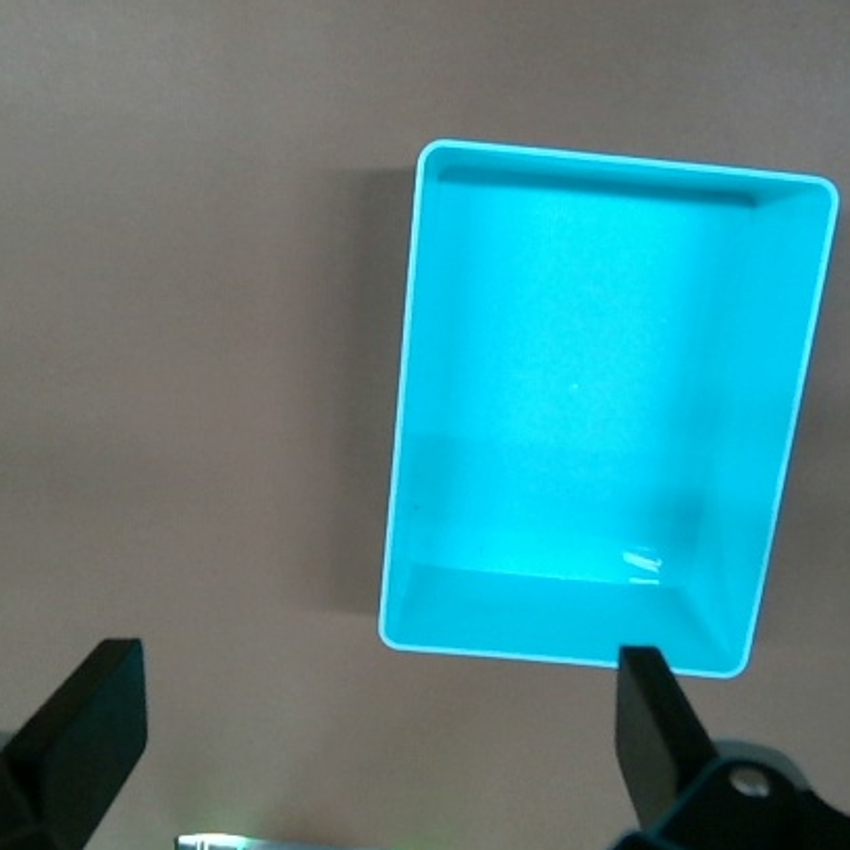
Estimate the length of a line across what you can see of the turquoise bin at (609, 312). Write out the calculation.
True size ≈ 24.4 cm
Opposite edges: (400, 392), (793, 426)
Size in pixels = √((793 − 400)² + (426 − 392)²) = 394 px
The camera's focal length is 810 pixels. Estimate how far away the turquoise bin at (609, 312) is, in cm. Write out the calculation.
Depth = focal length × true size / size in pixels = 810 × 24.4 / 394 = 50.2 cm
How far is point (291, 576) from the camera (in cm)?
58.4
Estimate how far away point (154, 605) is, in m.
0.590
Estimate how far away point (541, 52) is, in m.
0.504
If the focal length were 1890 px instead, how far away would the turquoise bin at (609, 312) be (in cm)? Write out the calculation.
Depth = focal length × true size / size in pixels = 1890 × 24.4 / 394 = 117.0 cm
